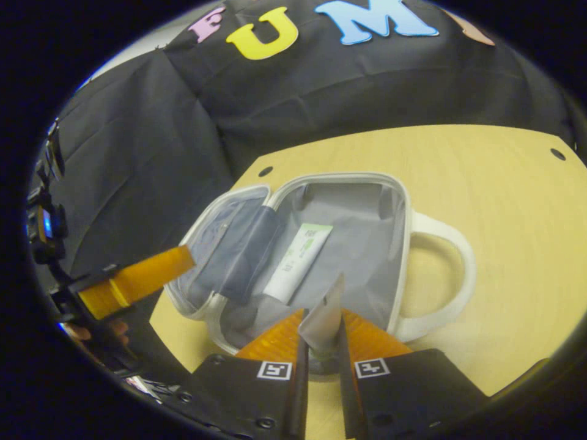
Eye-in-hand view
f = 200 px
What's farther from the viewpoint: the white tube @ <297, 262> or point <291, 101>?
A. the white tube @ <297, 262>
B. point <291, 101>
B
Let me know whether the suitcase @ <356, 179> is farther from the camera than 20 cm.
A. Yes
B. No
A
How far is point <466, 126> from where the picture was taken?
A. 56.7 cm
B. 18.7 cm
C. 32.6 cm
C
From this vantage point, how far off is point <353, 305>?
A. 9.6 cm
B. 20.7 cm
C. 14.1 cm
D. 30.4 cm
B
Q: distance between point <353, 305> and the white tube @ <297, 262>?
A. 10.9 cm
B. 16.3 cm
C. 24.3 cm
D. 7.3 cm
A
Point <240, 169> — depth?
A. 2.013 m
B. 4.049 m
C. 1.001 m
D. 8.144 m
C
